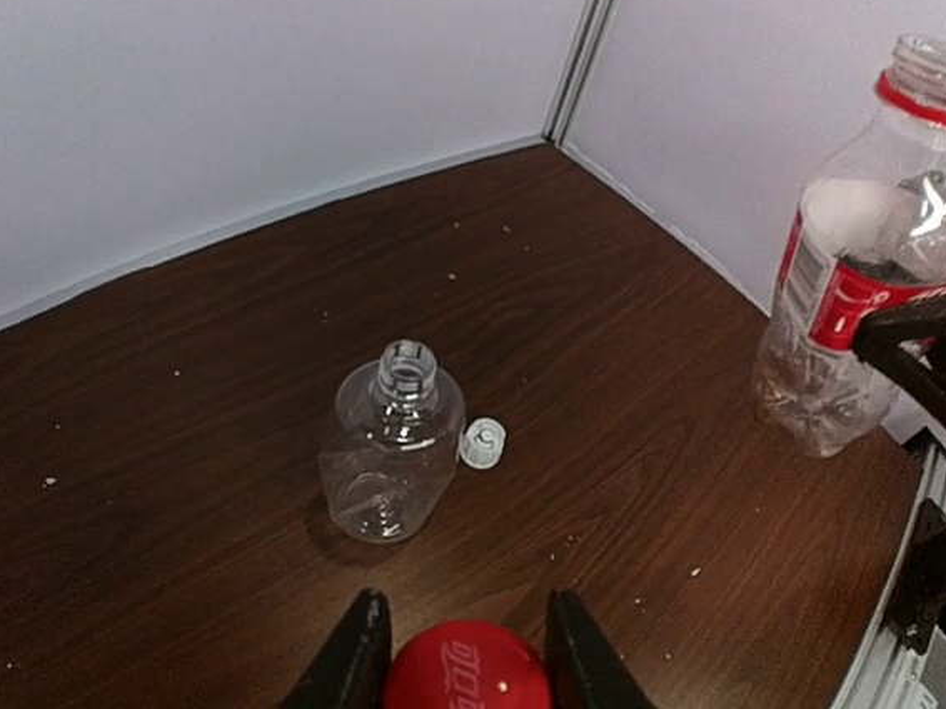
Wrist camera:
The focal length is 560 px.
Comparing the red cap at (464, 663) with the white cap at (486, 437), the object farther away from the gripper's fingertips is the white cap.
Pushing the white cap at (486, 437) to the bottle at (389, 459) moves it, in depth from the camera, closer
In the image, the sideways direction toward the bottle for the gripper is left.
